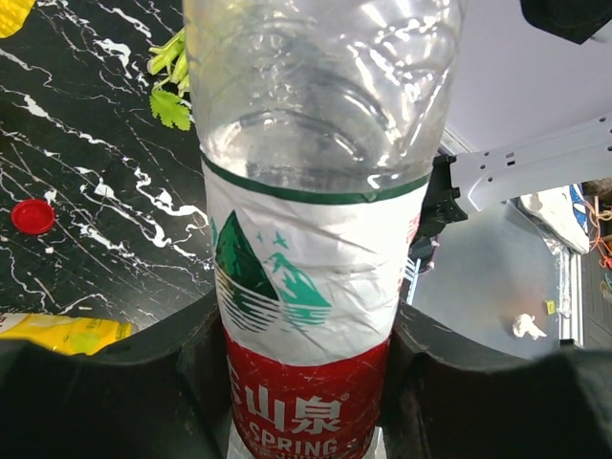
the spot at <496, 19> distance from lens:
23 in
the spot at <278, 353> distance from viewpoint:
3 in
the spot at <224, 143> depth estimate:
3 in
